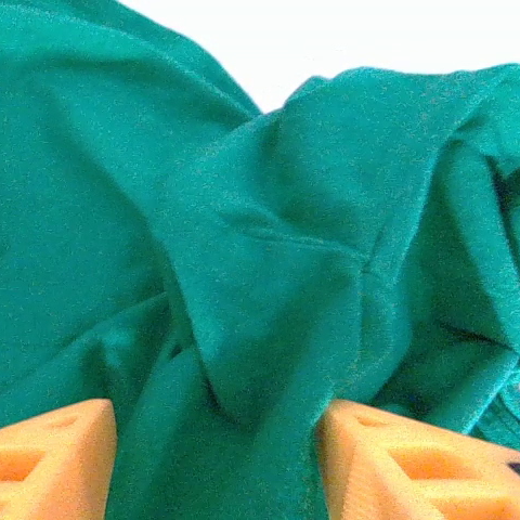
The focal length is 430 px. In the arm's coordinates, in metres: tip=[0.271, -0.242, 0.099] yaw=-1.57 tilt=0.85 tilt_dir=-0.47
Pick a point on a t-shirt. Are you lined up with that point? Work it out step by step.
T-shirt: at (229, 325)
Spot straight below the gripper: (215, 422)
Error right in the image ≈ 0.004 m
Error up in the image ≈ 0.021 m
Image right, in the arm's axes = (cos(yaw), sin(yaw)) = (cos(-1.57), sin(-1.57)) = (0.001, -1.000)
Image up, in the arm's axes = (-sin(yaw), cos(yaw)) = (1.000, 0.001)
Move = error right × image right + error up × image up = 0.004 × (0.001, -1.000) + 0.021 × (1.000, 0.001) = (0.021, -0.004) m
New position = tip + move = (0.271, -0.242) + (0.021, -0.004) = (0.292, -0.246) m
Length of the move = √(0.021² + (-0.004)²) = 0.021 m
Lined up (within 0.02 m)? 0.021 ≥ 0.02, so no
